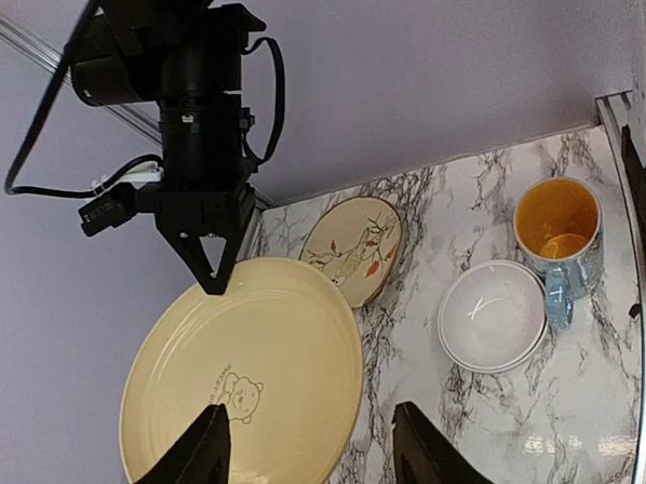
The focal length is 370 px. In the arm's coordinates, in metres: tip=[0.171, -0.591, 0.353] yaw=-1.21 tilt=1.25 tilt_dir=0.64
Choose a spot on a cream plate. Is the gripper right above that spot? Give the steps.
Cream plate: at (270, 349)
Going straight down, the gripper lands at: (519, 449)
Offset right in the image ~ -0.105 m
Offset up in the image ~ 0.080 m
Image right, in the arm's axes = (cos(yaw), sin(yaw)) = (cos(-1.21), sin(-1.21)) = (0.353, -0.936)
Image up, in the arm's axes = (-sin(yaw), cos(yaw)) = (0.936, 0.353)
Move = offset right * image right + offset up * image up = -0.105 * (0.353, -0.936) + 0.080 * (0.936, 0.353) = (0.038, 0.127) m
New position = tip + move = (0.171, -0.591) + (0.038, 0.127) = (0.209, -0.464) m
Length of the move = sqrt(0.038**2 + 0.127**2) = 0.133 m
Lined up (within 0.02 m)? 0.133 >= 0.02, so no
